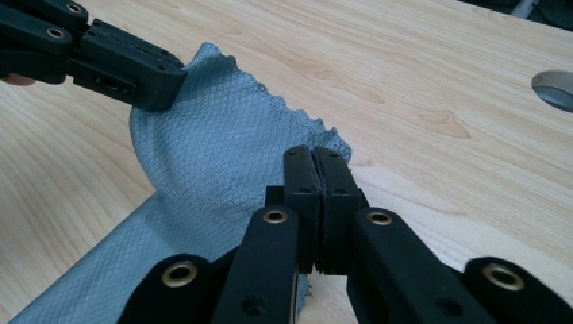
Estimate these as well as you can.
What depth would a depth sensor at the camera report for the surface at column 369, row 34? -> Estimated at 28.8cm.
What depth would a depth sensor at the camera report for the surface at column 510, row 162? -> Estimated at 19.9cm.
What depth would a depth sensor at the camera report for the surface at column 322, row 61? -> Estimated at 26.9cm.
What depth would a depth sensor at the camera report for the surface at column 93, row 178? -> Estimated at 21.3cm.
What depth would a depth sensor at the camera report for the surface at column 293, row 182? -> Estimated at 8.2cm.
